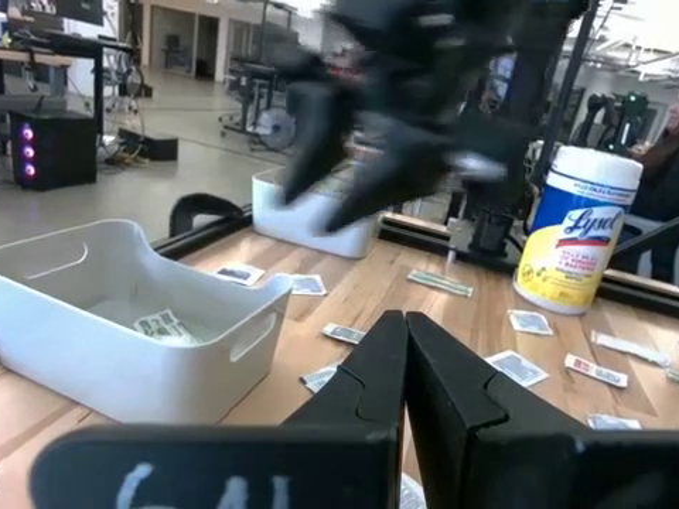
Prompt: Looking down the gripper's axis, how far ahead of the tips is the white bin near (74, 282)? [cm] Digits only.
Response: 26.3

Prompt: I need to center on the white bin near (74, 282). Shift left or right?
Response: left

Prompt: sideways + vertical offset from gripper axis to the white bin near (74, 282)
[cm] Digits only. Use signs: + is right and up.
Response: (-26.3, -9.5)

